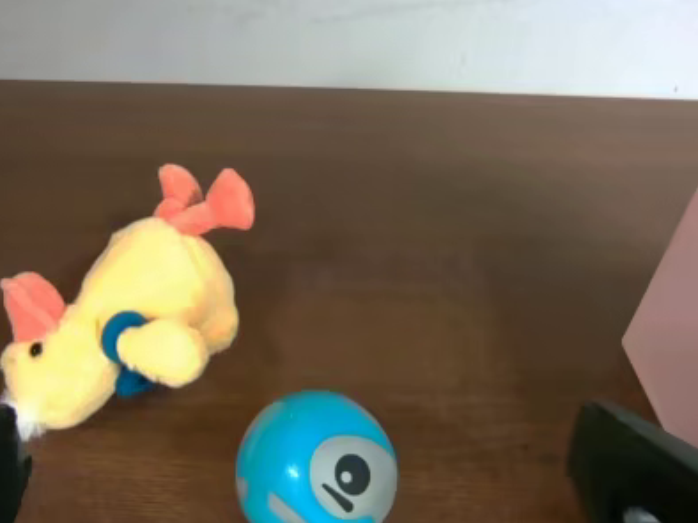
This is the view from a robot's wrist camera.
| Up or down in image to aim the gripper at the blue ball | down |
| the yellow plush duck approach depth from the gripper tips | 0.144 m |
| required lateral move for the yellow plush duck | left |
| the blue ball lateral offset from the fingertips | right by 0.004 m |
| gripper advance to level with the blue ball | 0.061 m |
